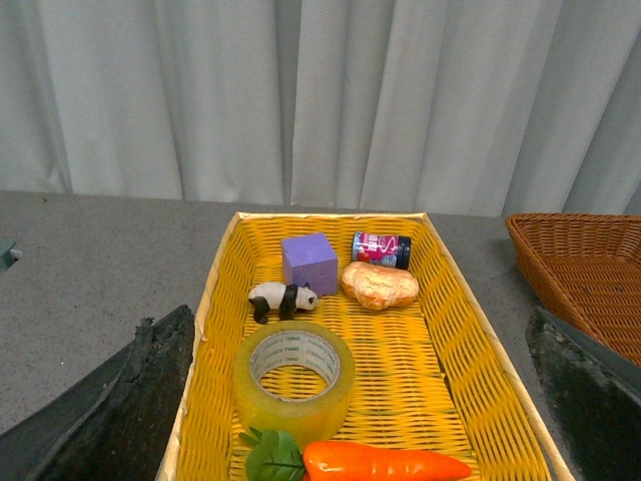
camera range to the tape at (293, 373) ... 414 millimetres
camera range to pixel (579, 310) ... 426 millimetres
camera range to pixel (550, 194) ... 715 millimetres
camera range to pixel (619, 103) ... 628 millimetres
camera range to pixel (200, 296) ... 510 millimetres
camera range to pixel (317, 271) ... 479 millimetres
